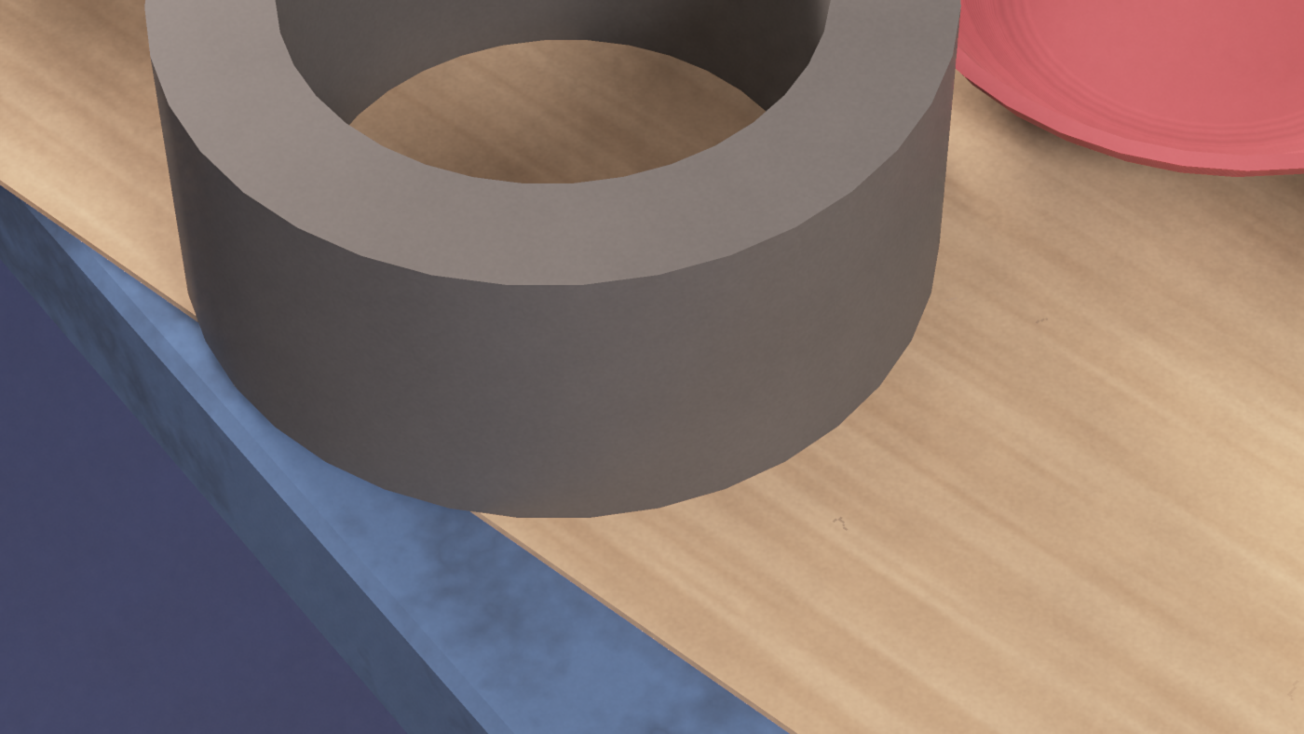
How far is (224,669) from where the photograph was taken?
4.981 ft

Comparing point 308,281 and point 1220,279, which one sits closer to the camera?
point 308,281

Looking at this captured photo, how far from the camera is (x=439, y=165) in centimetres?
51.5

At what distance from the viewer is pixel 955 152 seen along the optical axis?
1.695 feet

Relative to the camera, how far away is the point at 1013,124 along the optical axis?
52.0 cm

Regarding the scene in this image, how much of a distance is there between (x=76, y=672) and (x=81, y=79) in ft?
3.345

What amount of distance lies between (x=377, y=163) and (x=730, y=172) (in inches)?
1.81

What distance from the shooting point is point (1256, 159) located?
1.602 feet

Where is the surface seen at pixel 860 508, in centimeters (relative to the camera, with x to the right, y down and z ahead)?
(2.9, 1.9, 47.3)

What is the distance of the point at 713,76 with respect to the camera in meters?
0.527

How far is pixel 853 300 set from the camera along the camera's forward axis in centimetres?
46.4

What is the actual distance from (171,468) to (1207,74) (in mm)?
1117

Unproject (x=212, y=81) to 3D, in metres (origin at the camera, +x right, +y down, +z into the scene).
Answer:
(-0.058, -0.038, 0.459)

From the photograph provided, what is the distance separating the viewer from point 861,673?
1.493ft

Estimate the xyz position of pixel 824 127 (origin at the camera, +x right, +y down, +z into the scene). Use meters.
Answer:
(0.023, -0.032, 0.453)

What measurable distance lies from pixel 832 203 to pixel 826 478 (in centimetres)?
4.9

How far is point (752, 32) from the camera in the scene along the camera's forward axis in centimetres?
51.3

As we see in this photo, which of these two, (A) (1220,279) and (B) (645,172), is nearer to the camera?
(B) (645,172)

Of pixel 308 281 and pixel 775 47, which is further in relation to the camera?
pixel 775 47

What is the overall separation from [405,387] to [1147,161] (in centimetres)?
11.3

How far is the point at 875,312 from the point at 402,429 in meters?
0.067
